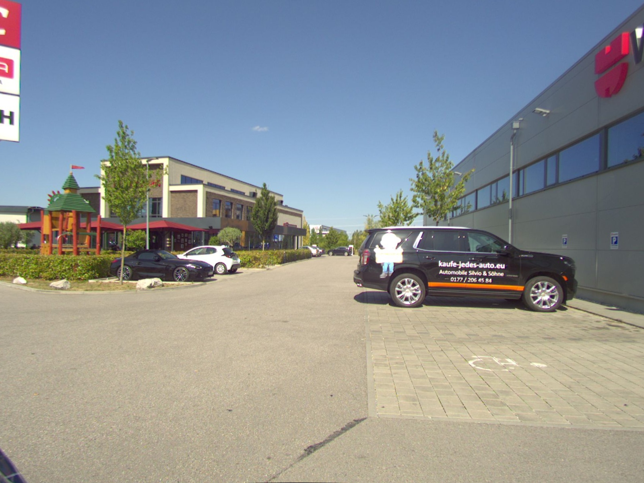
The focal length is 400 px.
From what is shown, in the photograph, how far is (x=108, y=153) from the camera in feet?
46.7

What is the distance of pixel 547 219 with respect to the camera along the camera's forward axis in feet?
46.1

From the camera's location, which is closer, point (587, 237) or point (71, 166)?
point (587, 237)

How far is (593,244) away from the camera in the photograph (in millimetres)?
11306

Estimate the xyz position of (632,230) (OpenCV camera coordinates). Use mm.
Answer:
(7132, -247, 9713)

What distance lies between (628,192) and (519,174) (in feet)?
23.7

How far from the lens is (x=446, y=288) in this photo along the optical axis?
978cm

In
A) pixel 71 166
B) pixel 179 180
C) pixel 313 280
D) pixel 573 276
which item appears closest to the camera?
pixel 573 276

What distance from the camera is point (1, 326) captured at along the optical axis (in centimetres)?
720

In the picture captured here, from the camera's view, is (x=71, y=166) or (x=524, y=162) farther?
(x=71, y=166)

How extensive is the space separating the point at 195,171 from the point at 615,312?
38.1m

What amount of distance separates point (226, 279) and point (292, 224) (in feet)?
135

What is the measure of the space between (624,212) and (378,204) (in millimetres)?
33615

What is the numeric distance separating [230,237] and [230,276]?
22.6 feet

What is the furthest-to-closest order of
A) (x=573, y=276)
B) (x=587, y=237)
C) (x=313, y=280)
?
(x=313, y=280)
(x=587, y=237)
(x=573, y=276)

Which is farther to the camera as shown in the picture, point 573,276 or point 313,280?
point 313,280

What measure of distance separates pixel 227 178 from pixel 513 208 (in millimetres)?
36270

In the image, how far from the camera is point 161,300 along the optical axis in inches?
427

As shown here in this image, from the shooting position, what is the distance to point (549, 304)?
374 inches

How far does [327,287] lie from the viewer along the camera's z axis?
14.2 m

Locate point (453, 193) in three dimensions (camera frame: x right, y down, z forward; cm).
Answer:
(477, -170, 1498)

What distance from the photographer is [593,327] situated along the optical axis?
7.67m

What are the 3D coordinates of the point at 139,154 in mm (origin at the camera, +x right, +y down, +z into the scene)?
(-6976, -3219, 14881)
